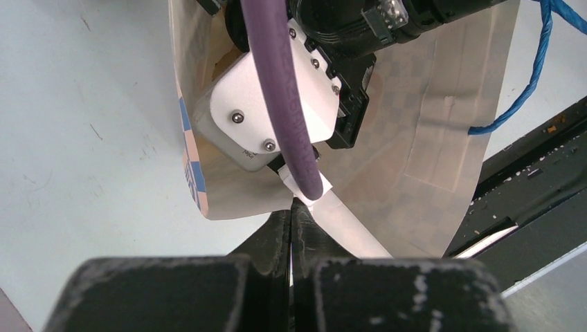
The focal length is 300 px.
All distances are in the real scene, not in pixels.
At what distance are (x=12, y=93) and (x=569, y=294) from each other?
774mm

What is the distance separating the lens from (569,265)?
1.235 feet

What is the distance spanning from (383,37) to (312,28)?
36mm

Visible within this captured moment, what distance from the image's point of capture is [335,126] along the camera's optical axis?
192mm

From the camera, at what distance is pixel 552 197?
36.9 cm

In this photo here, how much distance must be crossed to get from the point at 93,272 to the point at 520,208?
460mm

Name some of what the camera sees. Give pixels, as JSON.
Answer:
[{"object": "white paper strip", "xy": [346, 221]}]

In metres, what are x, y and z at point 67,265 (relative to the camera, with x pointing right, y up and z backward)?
(-0.315, -0.136, -0.408)

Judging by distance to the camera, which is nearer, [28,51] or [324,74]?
[324,74]

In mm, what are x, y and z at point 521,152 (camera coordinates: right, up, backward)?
(287, 19, -373)

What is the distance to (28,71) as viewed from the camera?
38.9 cm

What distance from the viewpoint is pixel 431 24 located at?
5.53 inches

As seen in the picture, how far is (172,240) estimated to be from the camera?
39.8 cm

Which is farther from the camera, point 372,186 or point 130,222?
point 130,222

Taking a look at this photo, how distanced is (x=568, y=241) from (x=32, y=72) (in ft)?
2.376

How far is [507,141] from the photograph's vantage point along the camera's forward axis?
0.370m

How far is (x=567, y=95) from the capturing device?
36.3cm

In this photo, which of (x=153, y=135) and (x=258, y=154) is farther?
(x=153, y=135)
